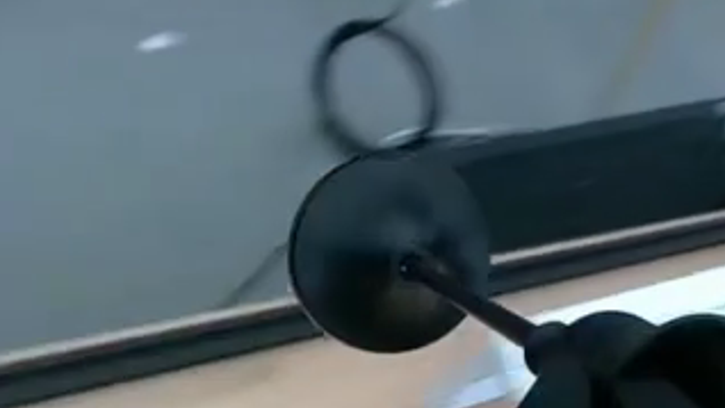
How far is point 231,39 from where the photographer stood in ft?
5.453

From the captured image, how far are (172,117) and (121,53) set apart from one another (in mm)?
166

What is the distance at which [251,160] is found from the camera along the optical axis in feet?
5.007

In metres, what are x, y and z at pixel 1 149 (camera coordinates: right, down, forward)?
(-0.605, -0.090, 1.416)

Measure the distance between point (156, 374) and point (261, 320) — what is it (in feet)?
0.211

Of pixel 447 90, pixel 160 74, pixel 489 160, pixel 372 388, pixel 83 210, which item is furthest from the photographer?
pixel 447 90

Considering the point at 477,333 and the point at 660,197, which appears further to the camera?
the point at 660,197

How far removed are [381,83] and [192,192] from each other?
48.8 cm

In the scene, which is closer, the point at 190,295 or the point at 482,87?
the point at 190,295

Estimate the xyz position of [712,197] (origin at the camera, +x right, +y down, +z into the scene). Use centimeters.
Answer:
(51.0, -1.3, 101.2)

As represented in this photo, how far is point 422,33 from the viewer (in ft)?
5.995

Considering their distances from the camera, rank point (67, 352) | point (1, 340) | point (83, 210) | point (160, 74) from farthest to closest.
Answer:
point (160, 74) > point (83, 210) > point (1, 340) > point (67, 352)

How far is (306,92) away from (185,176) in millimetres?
328

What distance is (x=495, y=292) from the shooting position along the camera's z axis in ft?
1.726

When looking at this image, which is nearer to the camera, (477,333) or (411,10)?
(477,333)

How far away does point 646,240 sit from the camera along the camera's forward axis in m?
0.578

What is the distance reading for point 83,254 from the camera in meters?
1.354

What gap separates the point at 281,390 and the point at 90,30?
1.298m

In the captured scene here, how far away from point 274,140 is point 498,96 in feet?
1.840

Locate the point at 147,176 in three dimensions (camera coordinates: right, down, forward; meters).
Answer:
(-0.381, -0.047, 1.455)

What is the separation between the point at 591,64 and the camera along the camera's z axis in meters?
1.944

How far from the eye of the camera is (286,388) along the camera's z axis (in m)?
0.458

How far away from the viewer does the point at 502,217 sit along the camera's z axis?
0.897 meters
